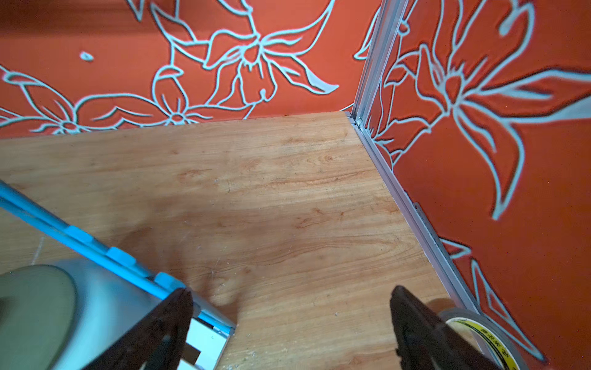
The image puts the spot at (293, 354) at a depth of 233 millimetres.
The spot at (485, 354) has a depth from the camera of 234 millimetres.
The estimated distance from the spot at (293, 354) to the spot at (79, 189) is 427 millimetres.
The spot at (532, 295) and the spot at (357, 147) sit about 315 millimetres from each other.
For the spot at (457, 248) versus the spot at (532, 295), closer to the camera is the spot at (532, 295).
